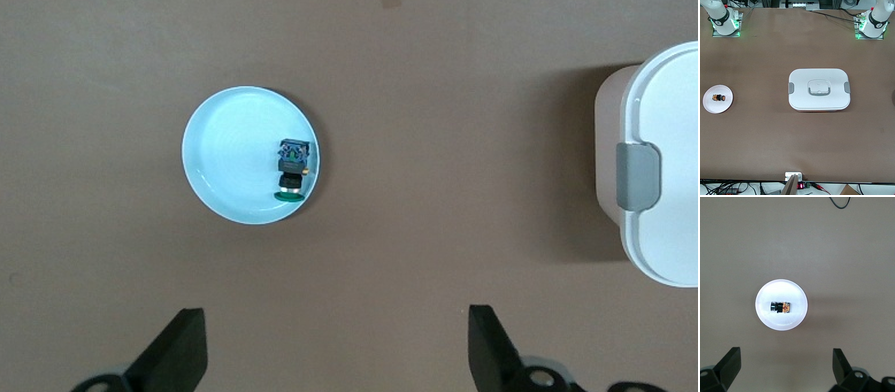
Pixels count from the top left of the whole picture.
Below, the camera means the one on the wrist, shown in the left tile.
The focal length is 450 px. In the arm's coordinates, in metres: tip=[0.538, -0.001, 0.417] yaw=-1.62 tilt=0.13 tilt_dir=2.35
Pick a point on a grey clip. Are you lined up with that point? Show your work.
Grey clip: pixel (639, 176)
Where the gripper would land: (389, 133)
Error right in the picture ≈ 0.240 m
Error up in the picture ≈ -0.018 m
Picture right, in the arm's axes = (cos(yaw), sin(yaw)) = (cos(-1.62), sin(-1.62)) = (-0.049, -0.999)
Picture up, in the arm's axes = (-sin(yaw), cos(yaw)) = (0.999, -0.049)
Move = error right × picture right + error up × picture up = 0.240 × (-0.049, -0.999) + (-0.018) × (0.999, -0.049) = (-0.030, -0.239) m
New position = tip + move = (0.538, -0.001) + (-0.030, -0.239) = (0.508, -0.240) m
Distance to move = √((-0.030)² + (-0.239)²) = 0.241 m
Lined up (within 0.02 m)? 0.241 ≥ 0.02, so no
